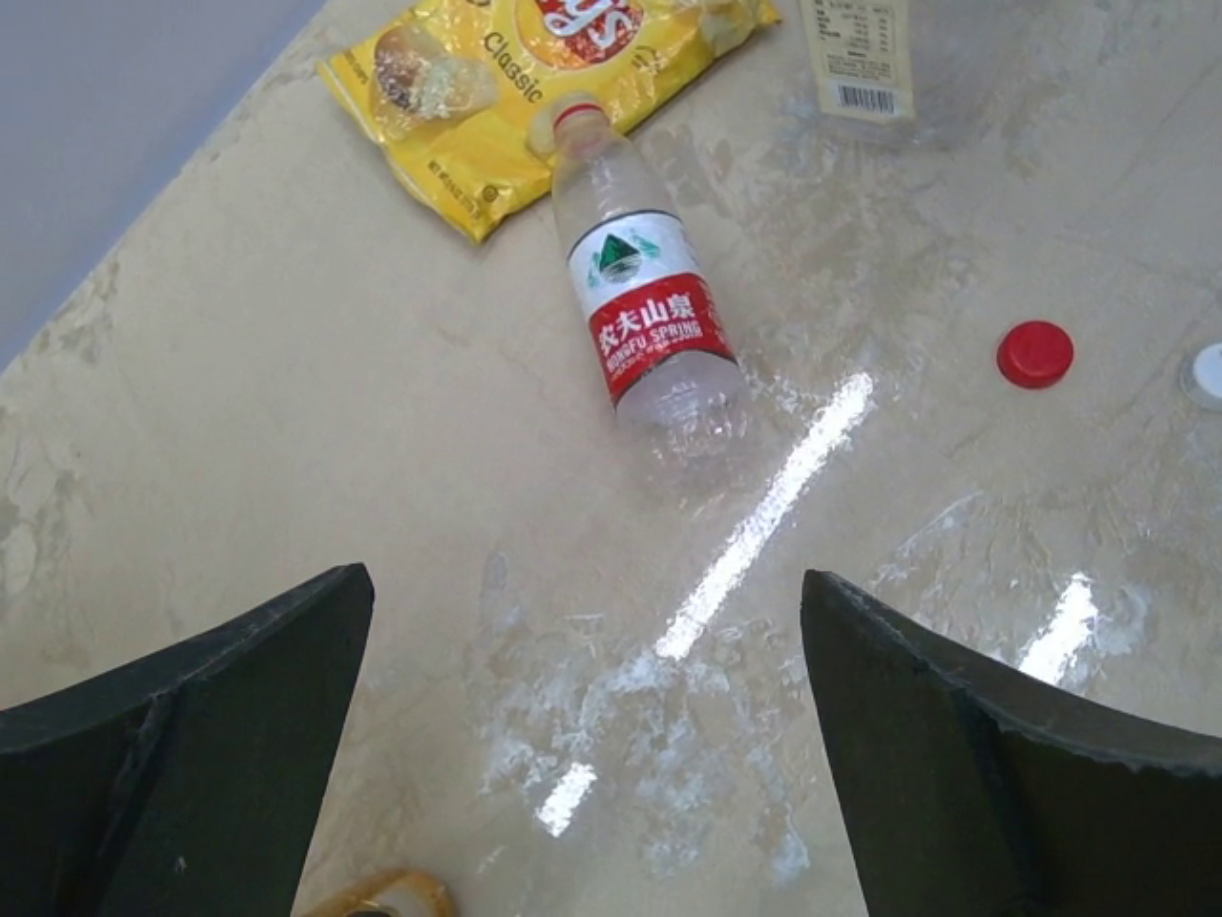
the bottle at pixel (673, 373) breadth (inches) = 2.3
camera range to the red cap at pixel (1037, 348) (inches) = 13.9
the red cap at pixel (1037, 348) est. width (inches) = 1.2
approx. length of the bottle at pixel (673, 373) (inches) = 8.3
